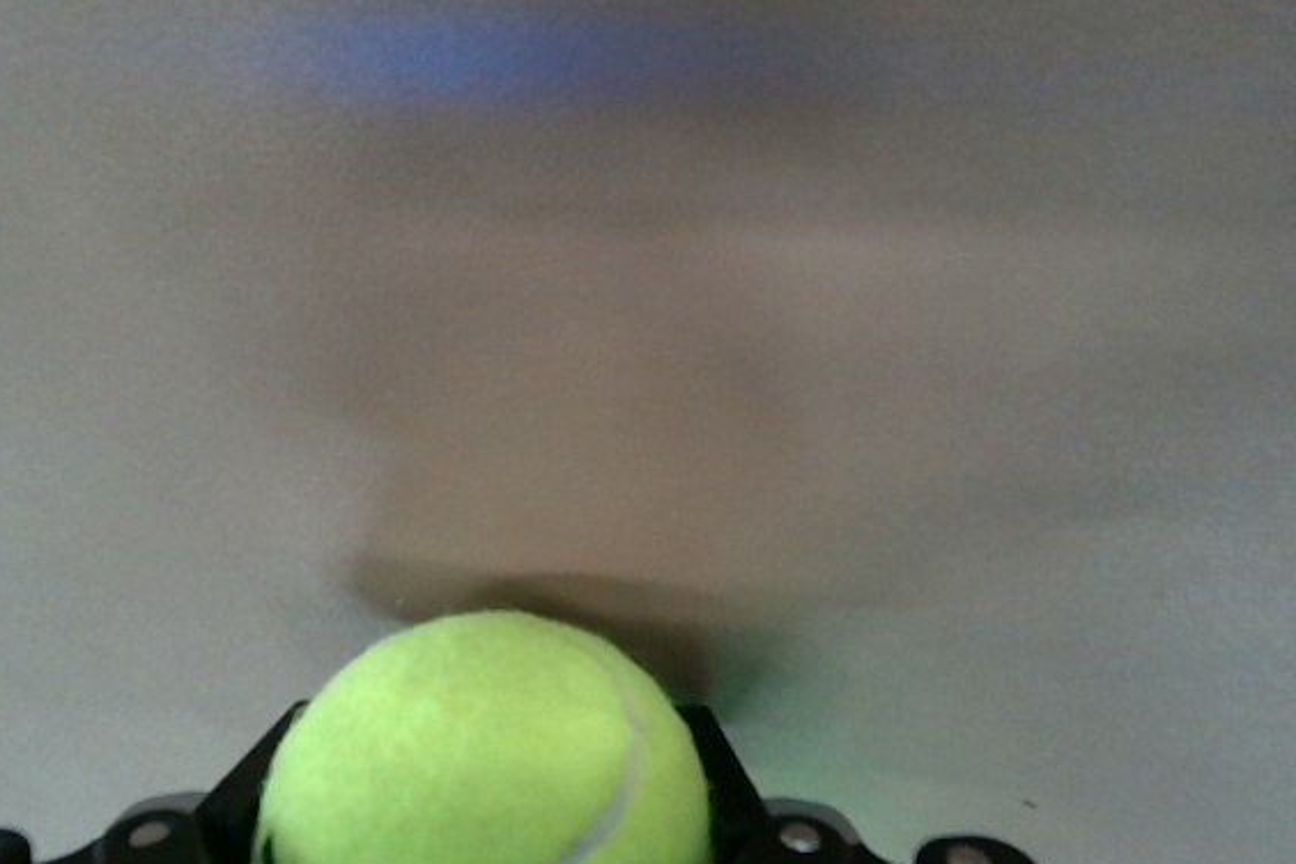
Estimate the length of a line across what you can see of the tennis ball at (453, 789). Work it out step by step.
True span ~ 5.9 cm
Edge pixels: (265, 789), (706, 789)
Span in the image = 706 - 265 = 441 px
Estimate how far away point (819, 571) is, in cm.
13.1
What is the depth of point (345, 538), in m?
0.14
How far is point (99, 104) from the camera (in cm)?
10.4
